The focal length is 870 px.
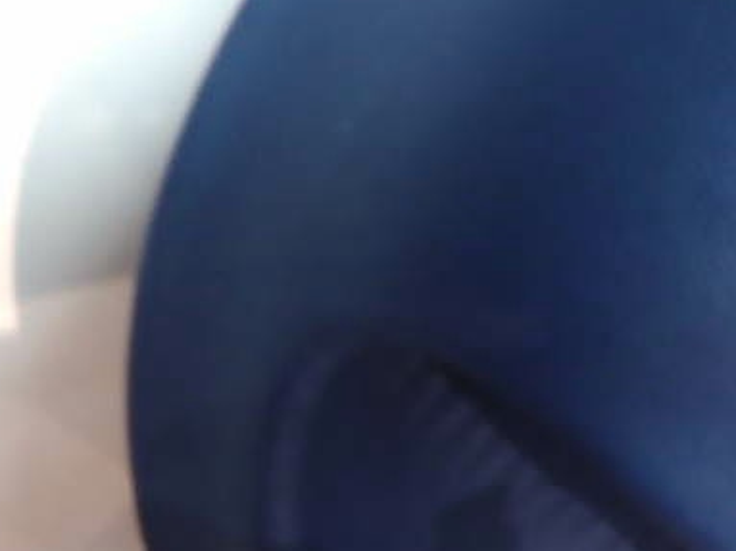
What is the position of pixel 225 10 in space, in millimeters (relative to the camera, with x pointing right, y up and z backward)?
(-16, 29, -97)

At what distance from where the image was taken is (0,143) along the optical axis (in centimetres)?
9.7

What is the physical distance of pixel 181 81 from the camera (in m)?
0.10

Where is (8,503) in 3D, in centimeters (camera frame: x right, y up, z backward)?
(-4.6, -3.0, -11.7)

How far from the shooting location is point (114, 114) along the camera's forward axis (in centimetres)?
9.9

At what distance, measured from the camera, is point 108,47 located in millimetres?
96

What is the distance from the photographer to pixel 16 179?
0.326ft

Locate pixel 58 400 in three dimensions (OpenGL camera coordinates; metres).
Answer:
(-0.039, -0.016, -0.112)

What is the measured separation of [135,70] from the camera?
3.83 inches

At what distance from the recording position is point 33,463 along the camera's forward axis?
11.5 cm

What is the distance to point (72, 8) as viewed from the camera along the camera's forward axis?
93 millimetres

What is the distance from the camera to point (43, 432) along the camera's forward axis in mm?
114
